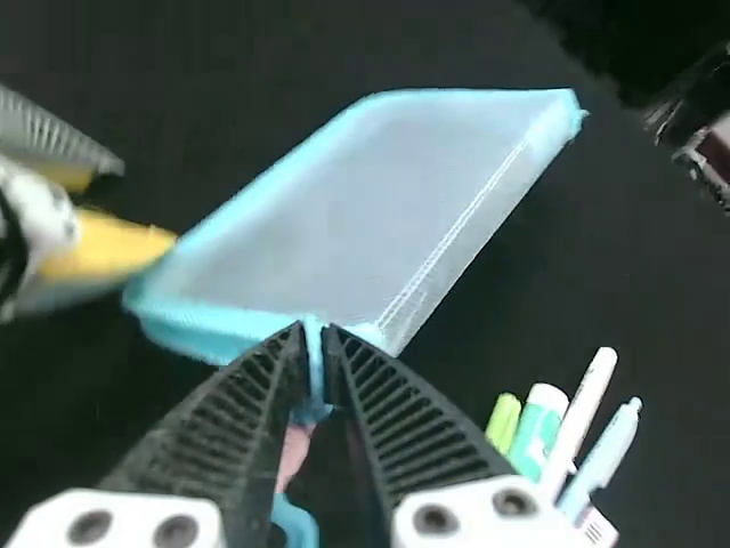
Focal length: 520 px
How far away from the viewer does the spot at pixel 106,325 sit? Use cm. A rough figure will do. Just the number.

24

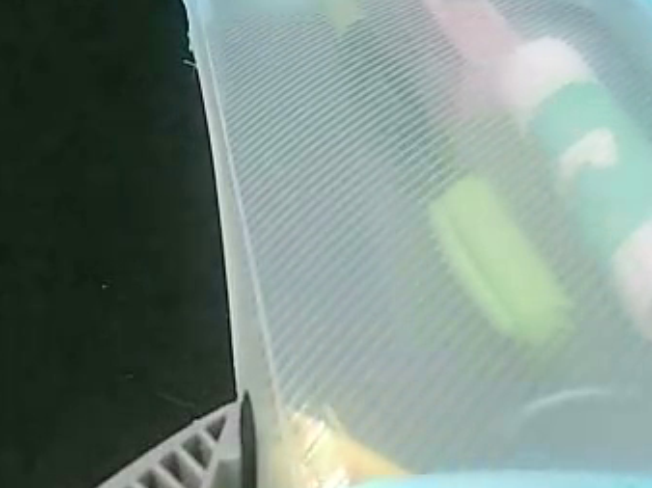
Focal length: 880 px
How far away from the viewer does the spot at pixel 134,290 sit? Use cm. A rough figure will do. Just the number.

23

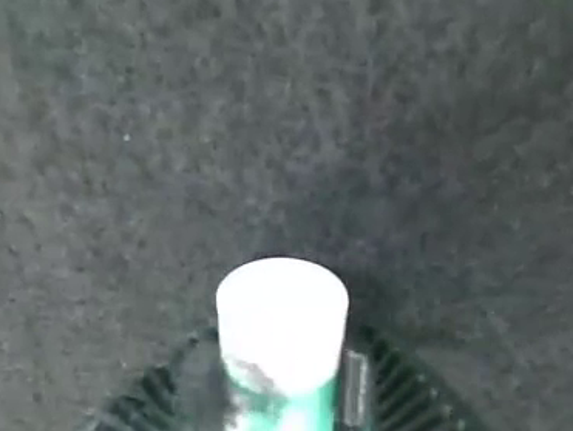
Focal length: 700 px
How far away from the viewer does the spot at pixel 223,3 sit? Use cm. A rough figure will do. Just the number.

10

